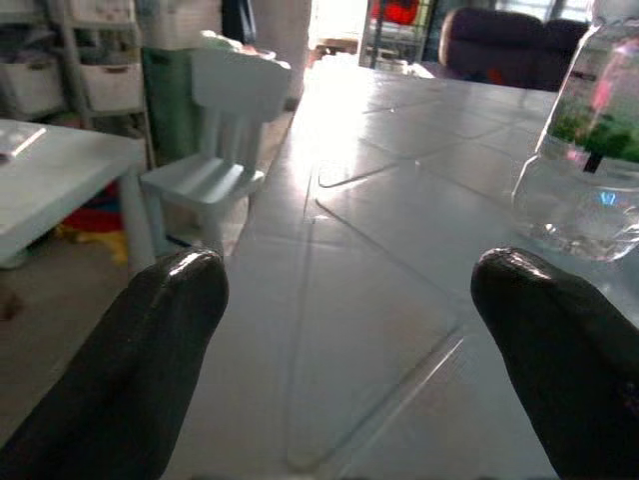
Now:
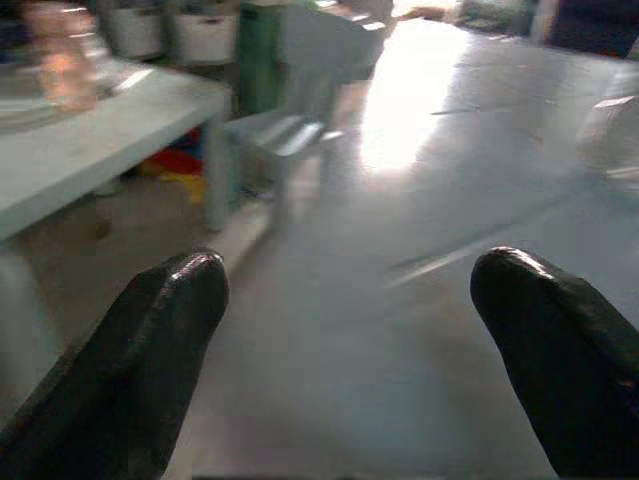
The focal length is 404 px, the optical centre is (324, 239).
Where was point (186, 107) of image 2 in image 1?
[98, 162]
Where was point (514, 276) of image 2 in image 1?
on the gripper
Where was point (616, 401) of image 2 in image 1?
on the gripper
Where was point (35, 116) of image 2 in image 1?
out of view
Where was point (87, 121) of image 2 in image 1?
out of view
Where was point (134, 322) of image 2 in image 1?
on the gripper
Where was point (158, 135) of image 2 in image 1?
[67, 198]
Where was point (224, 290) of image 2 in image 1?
on the gripper
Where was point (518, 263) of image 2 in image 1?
on the gripper
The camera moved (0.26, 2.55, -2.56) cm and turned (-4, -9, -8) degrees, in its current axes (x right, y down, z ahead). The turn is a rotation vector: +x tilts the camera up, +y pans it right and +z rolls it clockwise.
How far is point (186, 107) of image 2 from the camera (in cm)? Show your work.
Same point in image 1: (98, 162)
Lens distortion: small
Without the rotation = (98, 162) rotated by (4, 9, 8) degrees = (186, 114)
Disparity in y = 114 - 107 = 7 px, too small to triangulate
Depth ≈ 88.4 cm
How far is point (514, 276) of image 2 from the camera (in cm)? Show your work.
Same point in image 1: it moves with the camera, so can't triangulate
Depth ≈ 8.5 cm
